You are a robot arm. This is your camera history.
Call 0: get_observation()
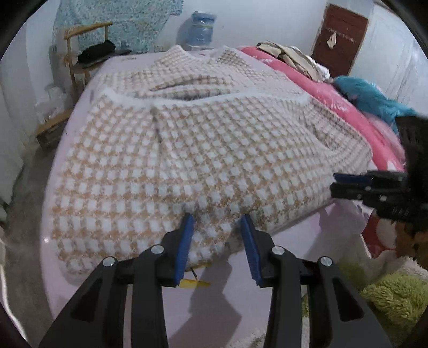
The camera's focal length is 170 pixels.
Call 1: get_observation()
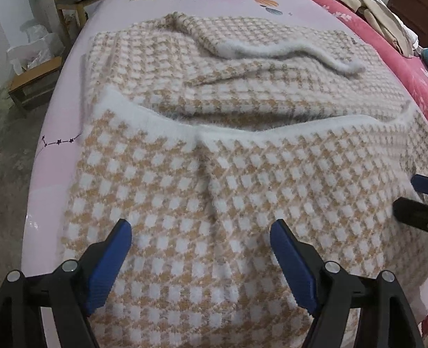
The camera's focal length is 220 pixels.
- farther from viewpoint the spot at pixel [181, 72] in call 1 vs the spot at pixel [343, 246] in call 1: the spot at pixel [181, 72] in call 1
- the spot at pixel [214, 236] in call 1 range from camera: 121 millimetres
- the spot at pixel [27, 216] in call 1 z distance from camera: 123 millimetres
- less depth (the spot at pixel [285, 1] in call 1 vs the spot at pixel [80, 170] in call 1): the spot at pixel [80, 170] in call 1
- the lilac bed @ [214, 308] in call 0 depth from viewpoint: 93 millimetres
